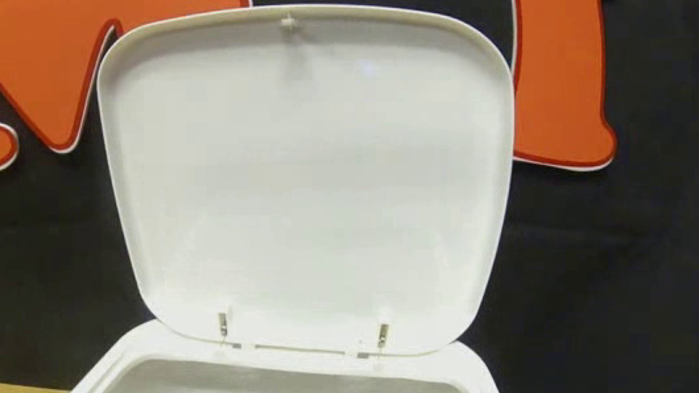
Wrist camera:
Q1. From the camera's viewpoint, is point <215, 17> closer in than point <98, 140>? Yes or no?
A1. Yes.

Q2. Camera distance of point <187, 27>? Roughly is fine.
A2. 168 mm.

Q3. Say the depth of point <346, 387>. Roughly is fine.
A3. 203 mm.

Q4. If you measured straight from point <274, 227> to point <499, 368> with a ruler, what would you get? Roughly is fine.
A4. 413 mm.

